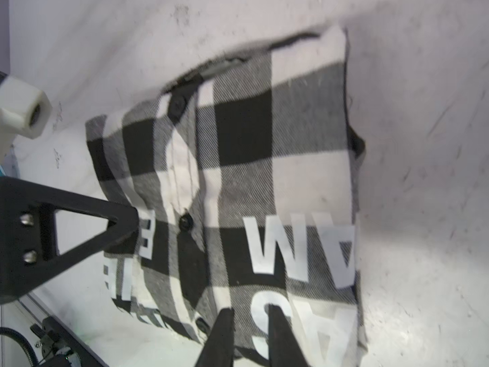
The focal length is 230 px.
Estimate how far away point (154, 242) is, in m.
0.186
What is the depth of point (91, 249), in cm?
15.5
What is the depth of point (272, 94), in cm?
12.5
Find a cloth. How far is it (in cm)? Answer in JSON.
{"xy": [233, 159], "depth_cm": 14.1}
